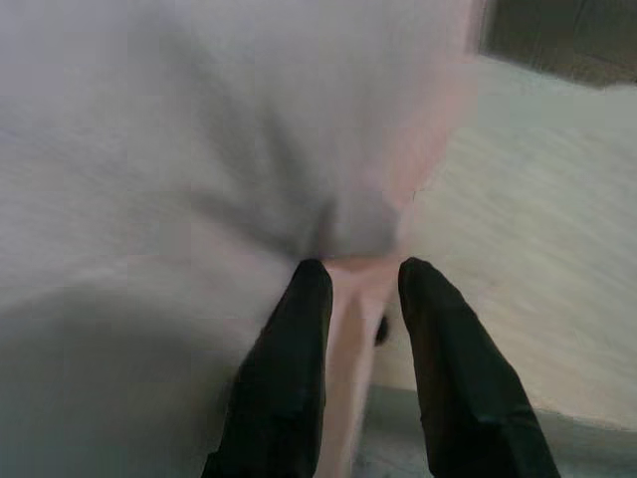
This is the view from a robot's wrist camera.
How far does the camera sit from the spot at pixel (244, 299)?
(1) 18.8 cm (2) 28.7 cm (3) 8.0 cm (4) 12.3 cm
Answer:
3
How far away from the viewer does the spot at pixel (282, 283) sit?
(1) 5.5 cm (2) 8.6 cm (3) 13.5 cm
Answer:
2
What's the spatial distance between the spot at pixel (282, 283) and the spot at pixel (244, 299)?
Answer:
0.9 cm
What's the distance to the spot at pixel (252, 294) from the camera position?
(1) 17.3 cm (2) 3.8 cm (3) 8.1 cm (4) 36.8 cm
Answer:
3
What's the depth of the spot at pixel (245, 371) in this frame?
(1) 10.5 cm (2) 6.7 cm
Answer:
2
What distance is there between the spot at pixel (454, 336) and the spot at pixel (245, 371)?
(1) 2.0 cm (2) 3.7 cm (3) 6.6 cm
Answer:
2
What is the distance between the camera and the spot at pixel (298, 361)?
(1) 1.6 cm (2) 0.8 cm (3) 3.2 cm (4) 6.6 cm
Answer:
4
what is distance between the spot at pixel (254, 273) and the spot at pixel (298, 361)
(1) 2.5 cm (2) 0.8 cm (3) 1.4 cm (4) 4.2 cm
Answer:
1
